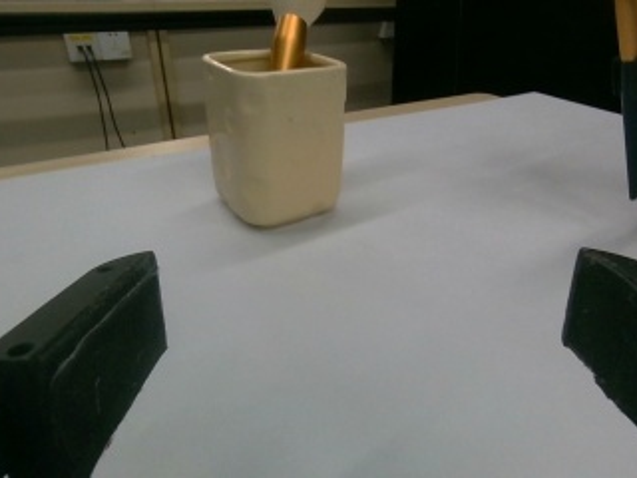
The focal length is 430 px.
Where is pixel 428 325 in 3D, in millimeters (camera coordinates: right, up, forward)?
(60, -47, 233)

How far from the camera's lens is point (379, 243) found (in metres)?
0.302

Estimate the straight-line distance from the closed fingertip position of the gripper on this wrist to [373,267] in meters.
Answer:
0.167

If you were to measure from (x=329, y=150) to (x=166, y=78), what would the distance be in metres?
1.312

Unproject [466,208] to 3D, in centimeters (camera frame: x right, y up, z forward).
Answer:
(12.1, 2.5, 35.1)

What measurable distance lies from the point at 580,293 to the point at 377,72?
197.6cm

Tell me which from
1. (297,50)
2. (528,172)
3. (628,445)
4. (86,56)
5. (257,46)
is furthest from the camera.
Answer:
(257,46)

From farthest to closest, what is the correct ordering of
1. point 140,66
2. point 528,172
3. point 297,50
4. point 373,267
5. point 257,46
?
point 257,46 > point 140,66 > point 528,172 > point 297,50 > point 373,267

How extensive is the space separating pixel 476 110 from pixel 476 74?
0.960 metres

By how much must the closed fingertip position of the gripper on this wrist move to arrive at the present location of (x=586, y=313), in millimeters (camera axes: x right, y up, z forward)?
(38, -6, -36)

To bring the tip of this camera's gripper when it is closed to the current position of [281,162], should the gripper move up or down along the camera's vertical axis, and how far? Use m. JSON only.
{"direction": "up", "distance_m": 0.058}

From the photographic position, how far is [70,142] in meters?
1.342

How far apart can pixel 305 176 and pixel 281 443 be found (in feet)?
0.593

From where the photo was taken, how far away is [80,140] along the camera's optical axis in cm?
135.6

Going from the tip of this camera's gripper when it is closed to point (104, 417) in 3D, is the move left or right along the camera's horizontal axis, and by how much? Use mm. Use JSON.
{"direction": "left", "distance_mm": 45}

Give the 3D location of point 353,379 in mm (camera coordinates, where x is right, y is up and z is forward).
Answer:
(16, -66, 202)

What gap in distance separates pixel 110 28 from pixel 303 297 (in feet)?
3.198

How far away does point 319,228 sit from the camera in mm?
319

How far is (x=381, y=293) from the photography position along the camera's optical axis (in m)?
0.256

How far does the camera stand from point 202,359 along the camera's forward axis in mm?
210

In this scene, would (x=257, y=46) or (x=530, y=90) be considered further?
(x=257, y=46)

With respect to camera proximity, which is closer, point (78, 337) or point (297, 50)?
point (78, 337)

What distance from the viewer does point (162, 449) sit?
171 mm

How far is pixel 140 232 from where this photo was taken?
0.309 meters

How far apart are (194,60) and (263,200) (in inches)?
52.68

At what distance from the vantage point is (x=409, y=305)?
24.7 cm

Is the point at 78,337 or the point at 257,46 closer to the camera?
the point at 78,337
